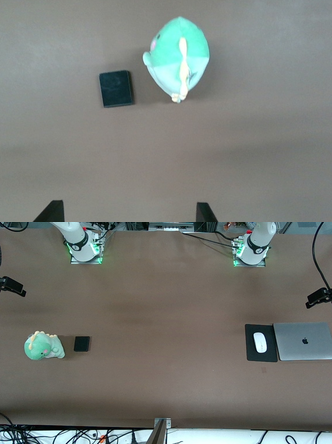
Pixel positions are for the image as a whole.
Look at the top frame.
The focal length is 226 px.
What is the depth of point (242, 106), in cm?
55.9
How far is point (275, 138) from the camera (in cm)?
57.2
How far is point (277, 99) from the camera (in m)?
0.552
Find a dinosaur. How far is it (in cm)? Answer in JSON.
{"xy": [179, 54], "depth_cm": 36.4}
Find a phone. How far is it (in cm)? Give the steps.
Pixel: (116, 88)
Edge pixels: (114, 71), (119, 106)
Size in the image = sqrt((119 - 114)^2 + (106 - 71)^2) = 35 px
Actual size ≈ 8.5 cm
Depth = focal length * actual size / size in the image = 226 * 8.5 / 35 = 54.9 cm
